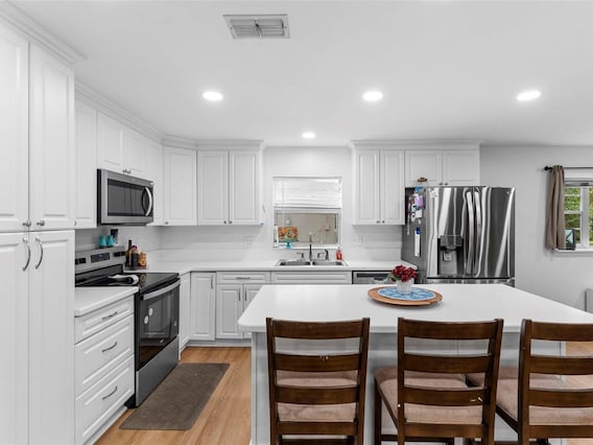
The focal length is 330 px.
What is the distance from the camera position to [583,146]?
4.41m

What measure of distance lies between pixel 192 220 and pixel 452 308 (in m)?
3.23

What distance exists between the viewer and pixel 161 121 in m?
3.45

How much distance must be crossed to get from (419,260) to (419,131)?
1.47 meters

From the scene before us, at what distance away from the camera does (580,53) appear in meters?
1.97

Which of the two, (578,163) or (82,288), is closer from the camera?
(82,288)

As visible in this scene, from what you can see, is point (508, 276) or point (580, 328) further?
point (508, 276)

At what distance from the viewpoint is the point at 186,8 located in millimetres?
1644

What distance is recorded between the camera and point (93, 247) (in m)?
3.16

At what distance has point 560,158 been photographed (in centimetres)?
442

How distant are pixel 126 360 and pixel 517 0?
3279mm

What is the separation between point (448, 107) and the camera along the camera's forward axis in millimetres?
2910

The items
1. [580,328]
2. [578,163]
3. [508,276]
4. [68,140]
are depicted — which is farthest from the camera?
[578,163]

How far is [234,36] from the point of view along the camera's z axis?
1.85 metres

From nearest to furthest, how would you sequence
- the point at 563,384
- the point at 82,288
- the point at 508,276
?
the point at 563,384, the point at 82,288, the point at 508,276

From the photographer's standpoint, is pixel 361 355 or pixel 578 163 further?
pixel 578 163

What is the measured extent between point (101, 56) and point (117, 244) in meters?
1.94

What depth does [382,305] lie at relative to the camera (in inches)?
79.0

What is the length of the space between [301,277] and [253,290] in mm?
573

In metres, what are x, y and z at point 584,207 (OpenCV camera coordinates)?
(4.02, -0.21, 4.46)

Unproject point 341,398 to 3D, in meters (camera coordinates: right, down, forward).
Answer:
(0.20, 0.76, 1.43)

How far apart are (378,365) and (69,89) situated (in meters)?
2.38

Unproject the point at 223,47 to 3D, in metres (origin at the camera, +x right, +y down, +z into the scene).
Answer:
(-0.43, -1.04, 1.98)
